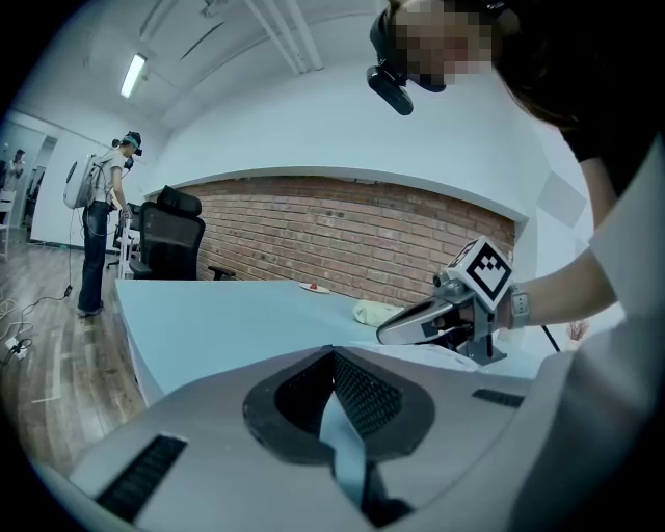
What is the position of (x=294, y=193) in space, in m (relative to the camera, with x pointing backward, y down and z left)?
(-0.956, -0.480, 0.250)

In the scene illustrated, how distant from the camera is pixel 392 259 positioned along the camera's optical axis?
2.598 feet

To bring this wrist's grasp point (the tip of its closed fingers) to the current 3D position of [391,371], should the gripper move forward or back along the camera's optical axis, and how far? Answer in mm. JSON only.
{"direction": "back", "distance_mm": 38}

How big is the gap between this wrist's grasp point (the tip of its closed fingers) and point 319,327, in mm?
232

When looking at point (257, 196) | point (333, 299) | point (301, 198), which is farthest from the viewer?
point (257, 196)

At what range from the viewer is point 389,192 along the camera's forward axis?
812 mm

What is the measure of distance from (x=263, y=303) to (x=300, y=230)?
2.086 feet

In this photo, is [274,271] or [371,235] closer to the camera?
[371,235]

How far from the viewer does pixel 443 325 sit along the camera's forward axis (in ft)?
0.55

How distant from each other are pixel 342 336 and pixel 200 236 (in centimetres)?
127.6

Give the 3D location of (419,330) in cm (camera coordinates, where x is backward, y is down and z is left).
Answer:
(-17.3, 8.0, -10.8)

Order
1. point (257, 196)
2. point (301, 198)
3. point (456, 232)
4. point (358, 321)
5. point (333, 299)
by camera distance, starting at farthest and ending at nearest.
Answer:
point (257, 196) → point (301, 198) → point (456, 232) → point (333, 299) → point (358, 321)

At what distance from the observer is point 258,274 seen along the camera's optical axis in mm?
980

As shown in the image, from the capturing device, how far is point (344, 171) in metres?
0.79

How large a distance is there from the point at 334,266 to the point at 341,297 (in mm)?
200

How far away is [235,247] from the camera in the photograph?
104.8cm

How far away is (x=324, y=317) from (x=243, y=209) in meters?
1.09

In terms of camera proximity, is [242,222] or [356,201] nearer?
[356,201]

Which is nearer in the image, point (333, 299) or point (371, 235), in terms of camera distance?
point (333, 299)

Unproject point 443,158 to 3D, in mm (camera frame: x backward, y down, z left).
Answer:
(-631, -576, -583)

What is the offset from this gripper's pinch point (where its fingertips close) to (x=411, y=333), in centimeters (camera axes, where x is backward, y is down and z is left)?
(-6.8, 3.0, -9.2)

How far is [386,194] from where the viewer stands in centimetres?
81.6

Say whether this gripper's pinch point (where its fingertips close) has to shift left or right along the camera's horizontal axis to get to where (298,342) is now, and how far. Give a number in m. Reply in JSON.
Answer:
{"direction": "left", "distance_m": 0.066}

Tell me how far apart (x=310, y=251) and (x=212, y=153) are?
4.780 feet

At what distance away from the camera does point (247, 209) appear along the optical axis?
1045 mm

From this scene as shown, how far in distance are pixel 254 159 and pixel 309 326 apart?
1.20 m

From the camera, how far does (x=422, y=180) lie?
0.67 metres
